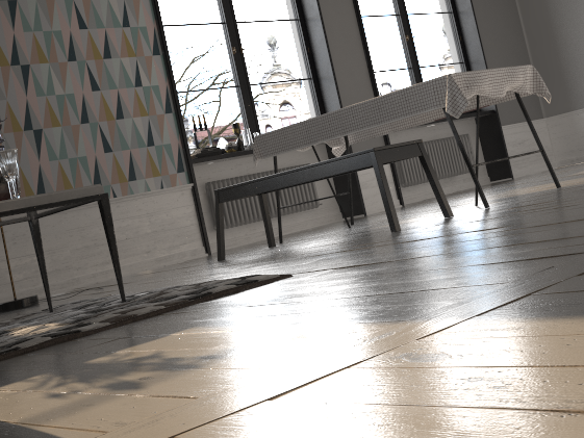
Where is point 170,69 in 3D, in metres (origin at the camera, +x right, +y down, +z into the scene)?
(-1.00, -1.23, 7.50)

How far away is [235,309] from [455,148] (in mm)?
7622

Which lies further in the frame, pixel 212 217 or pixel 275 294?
pixel 212 217

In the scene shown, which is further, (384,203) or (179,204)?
(179,204)

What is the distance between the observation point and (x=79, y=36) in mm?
7065

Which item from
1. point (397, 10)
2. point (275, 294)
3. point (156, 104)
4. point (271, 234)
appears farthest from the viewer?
point (397, 10)

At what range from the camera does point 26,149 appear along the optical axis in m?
6.71

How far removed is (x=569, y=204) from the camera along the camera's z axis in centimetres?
393

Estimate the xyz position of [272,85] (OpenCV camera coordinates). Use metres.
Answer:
(-1.04, -7.01, 48.11)

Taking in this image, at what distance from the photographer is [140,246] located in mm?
7180

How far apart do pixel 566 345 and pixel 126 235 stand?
6112 mm

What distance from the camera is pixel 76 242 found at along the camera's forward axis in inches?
270

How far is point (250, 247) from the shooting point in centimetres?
731

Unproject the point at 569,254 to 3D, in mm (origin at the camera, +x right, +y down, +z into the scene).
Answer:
(664, 84, 2195)

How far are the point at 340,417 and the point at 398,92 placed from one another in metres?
4.44

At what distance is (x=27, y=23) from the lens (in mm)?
6816

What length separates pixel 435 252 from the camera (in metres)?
3.06

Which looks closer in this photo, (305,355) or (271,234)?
(305,355)

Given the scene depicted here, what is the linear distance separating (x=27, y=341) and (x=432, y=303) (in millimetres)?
1508

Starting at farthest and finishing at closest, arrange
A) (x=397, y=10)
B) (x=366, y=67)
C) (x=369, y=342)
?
(x=397, y=10), (x=366, y=67), (x=369, y=342)

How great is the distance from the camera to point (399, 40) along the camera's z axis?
2150 inches

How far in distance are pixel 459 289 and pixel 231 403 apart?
2.67ft

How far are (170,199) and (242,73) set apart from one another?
1.52m
